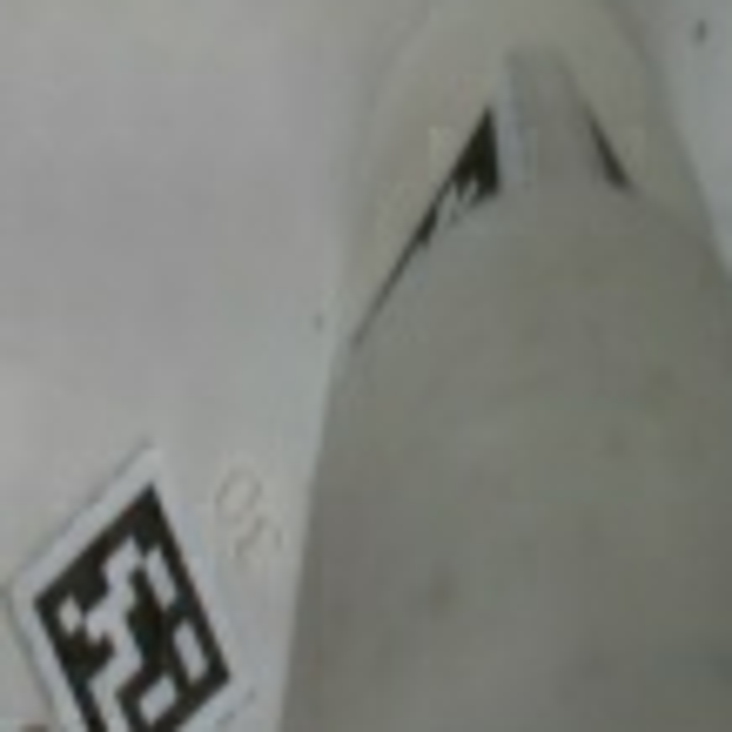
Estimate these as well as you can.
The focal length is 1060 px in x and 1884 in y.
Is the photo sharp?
No, it's blurry and low-resolution.
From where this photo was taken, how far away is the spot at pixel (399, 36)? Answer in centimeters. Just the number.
13.2
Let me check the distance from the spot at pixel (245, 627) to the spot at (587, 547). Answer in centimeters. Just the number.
10.6
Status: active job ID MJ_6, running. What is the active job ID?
MJ_6
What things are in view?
A large smooth grey shape, a square marker tag, a partly covered black-and-white pattern, faint handwriting and a pale surface.
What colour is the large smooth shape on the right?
It is a dull grey.
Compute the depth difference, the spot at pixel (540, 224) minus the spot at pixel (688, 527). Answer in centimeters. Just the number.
2.3
